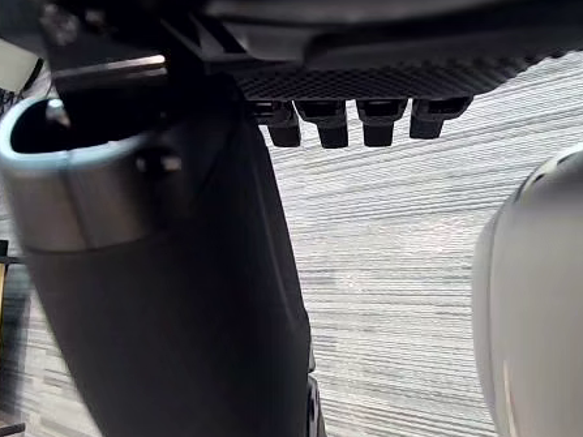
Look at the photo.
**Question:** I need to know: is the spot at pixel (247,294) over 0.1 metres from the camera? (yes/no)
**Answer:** No.

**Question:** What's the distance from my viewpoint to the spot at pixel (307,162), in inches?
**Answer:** It's 29.8 inches away.

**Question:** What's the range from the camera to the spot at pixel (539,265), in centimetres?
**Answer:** I'd say 13.0 centimetres.

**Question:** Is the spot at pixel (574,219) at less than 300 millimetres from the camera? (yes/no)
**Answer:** Yes.

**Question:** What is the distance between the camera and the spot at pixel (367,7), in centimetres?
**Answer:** Looks like 4.3 centimetres.

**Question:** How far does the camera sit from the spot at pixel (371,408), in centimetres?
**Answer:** Depth: 62.3 centimetres.

